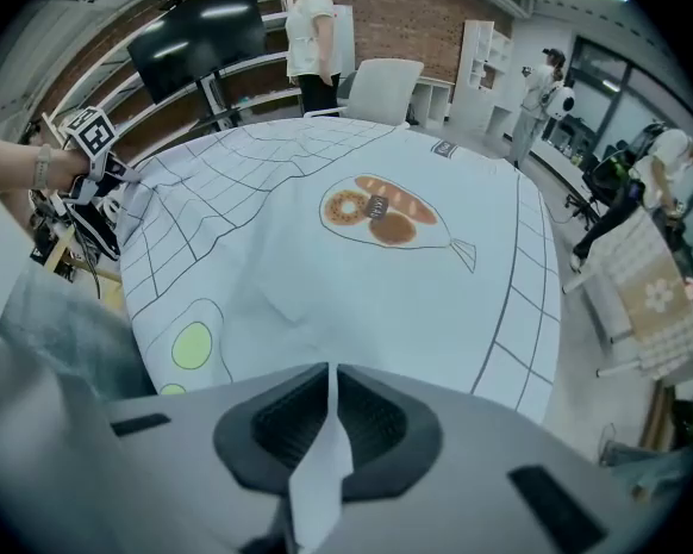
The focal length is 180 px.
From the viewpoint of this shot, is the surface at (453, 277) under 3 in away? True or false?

False.

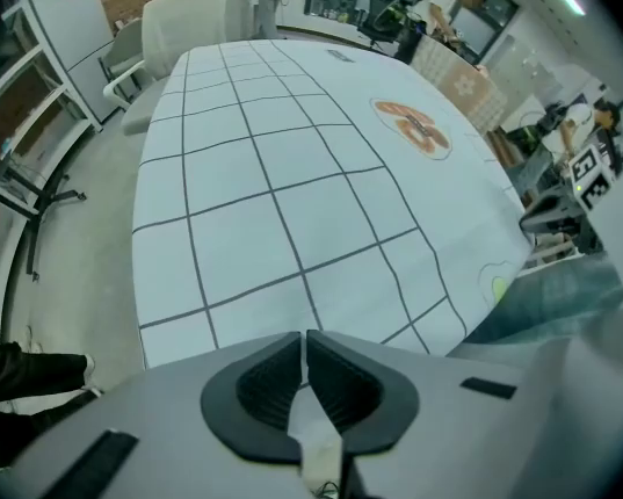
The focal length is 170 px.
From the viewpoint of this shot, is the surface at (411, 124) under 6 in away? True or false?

False.

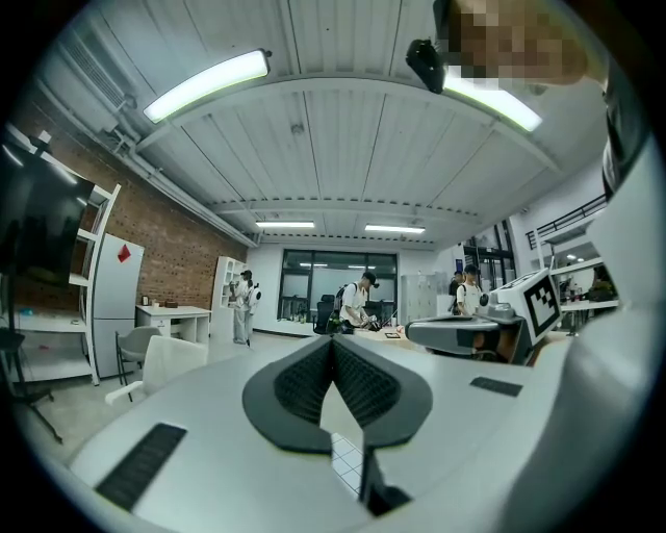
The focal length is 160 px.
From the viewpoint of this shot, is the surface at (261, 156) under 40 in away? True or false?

False.

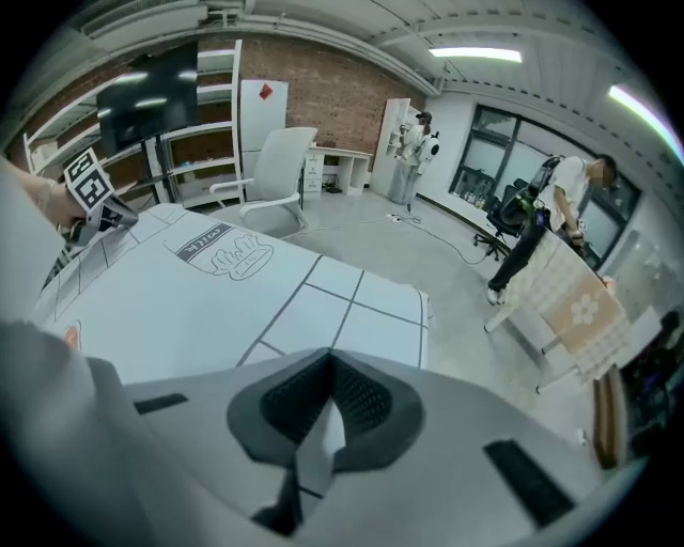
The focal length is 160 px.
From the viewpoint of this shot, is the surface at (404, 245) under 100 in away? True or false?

True.

